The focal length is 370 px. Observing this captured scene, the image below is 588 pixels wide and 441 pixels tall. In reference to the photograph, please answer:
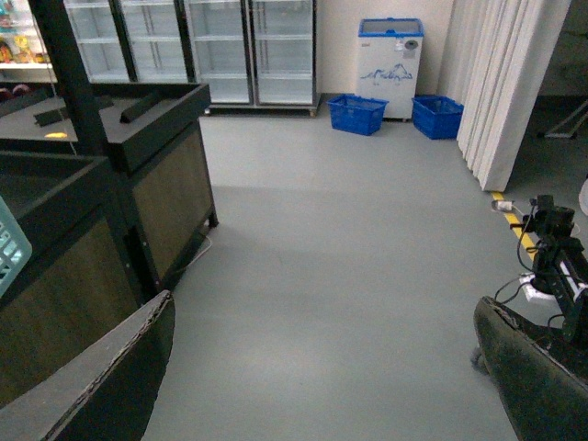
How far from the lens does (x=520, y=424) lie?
0.271ft

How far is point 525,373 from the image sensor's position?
0.262 ft

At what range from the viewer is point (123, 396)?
0.247 feet

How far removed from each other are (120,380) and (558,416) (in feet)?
0.289

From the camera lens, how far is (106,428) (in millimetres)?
70

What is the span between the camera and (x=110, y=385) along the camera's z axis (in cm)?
7.0

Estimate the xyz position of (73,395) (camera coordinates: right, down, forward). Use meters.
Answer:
(-0.038, 0.030, 0.063)

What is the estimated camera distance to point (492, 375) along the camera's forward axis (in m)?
0.093

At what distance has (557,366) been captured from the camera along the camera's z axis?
72 mm

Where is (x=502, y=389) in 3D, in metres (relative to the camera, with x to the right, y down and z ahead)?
(0.051, 0.040, 0.088)

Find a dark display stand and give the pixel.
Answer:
[157,156]

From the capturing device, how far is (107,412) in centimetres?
7.1
